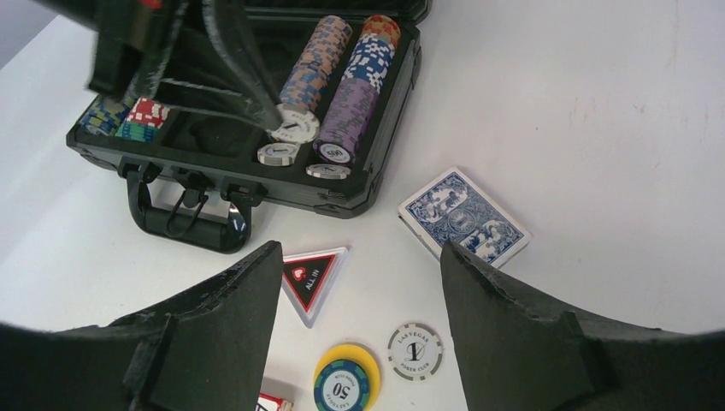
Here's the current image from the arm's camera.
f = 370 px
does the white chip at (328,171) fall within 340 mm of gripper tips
Yes
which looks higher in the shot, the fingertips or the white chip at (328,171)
The white chip at (328,171)
